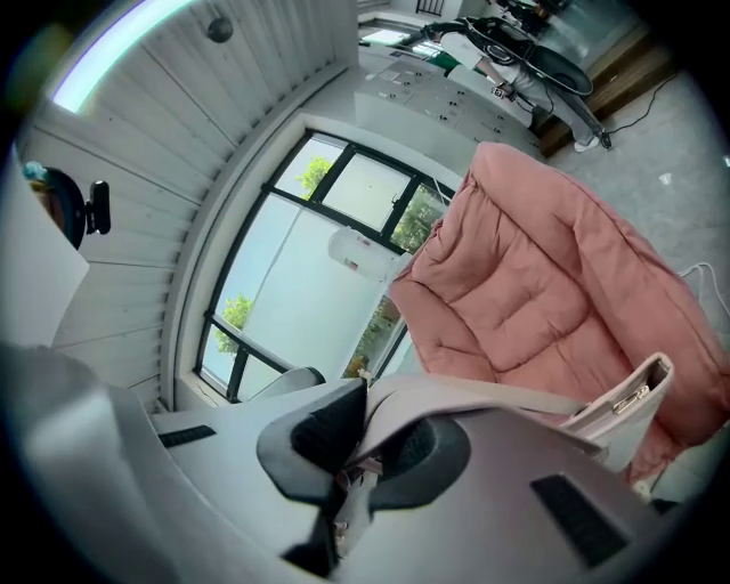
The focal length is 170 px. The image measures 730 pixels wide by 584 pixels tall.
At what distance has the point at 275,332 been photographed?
180.8cm

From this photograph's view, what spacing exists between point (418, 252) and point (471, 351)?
16.30 inches

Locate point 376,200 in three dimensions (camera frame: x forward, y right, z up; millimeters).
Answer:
(1768, 93, 1052)

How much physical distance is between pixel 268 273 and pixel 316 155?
1.576 m

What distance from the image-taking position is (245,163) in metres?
1.361

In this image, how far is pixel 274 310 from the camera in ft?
5.896

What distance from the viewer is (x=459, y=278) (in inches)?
21.30

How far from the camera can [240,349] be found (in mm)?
1773

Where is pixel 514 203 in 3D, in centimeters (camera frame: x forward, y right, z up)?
(33.0, 37.4, 23.4)

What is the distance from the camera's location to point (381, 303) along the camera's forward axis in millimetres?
1912

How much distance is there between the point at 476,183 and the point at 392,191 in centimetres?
159.7

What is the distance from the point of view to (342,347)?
6.079 feet

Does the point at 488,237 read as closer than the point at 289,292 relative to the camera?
Yes

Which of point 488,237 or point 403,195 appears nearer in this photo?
point 488,237

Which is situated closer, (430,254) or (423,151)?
(430,254)

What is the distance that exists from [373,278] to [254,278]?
143.4 centimetres

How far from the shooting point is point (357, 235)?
1227 millimetres
